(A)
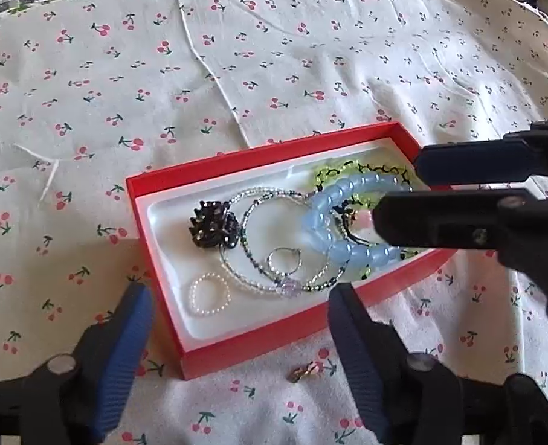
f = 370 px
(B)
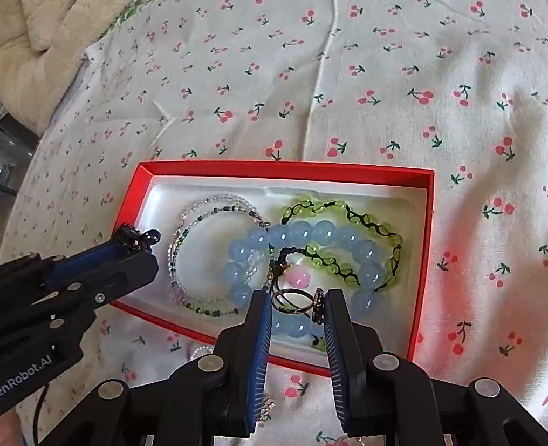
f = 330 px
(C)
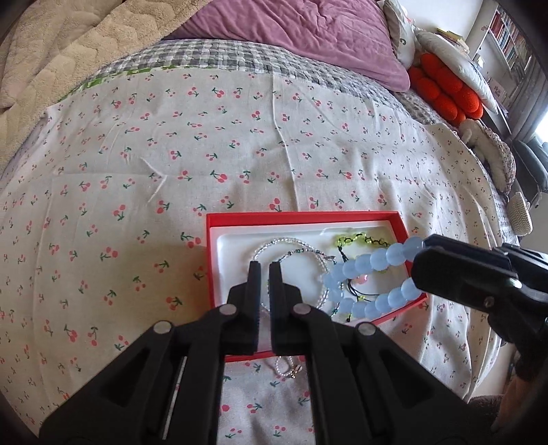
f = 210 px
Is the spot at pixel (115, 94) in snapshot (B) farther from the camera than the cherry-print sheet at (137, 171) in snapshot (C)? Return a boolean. true
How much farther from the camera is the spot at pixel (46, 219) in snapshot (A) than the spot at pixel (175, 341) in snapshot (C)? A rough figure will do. 134 millimeters
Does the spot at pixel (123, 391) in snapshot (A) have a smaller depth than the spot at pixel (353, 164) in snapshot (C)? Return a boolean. true
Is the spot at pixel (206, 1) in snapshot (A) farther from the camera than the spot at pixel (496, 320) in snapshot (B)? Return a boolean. true
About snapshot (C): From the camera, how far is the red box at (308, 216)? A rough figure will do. 153 millimeters
